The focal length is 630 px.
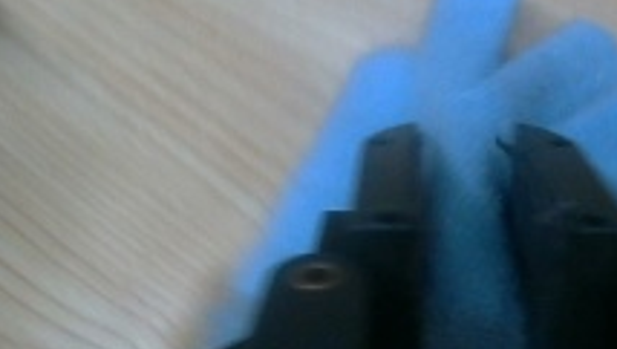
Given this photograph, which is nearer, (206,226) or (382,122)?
(382,122)

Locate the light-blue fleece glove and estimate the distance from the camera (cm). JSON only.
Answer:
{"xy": [471, 240], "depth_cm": 9.1}

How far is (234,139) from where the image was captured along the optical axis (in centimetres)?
14.2

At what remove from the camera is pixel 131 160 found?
147 millimetres

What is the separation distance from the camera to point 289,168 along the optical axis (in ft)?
0.445

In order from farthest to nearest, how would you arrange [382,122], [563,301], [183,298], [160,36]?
[160,36]
[183,298]
[382,122]
[563,301]

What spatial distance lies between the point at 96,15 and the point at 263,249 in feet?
0.295

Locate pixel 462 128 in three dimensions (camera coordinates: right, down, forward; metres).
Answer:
(0.025, -0.008, 0.100)

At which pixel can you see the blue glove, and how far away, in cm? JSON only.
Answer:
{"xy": [485, 96], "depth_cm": 10.3}

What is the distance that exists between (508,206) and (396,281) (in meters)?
0.027

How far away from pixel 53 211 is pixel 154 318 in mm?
36

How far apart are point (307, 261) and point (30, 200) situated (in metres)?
0.096

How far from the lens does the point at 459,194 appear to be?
0.094 metres

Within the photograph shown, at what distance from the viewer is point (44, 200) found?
0.486ft

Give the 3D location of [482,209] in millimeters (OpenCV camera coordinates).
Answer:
(27, 5, 93)

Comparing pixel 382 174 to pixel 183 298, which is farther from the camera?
pixel 183 298

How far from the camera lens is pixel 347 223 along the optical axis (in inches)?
3.08

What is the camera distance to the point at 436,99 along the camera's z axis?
0.349ft

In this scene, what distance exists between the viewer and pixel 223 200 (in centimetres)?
13.7
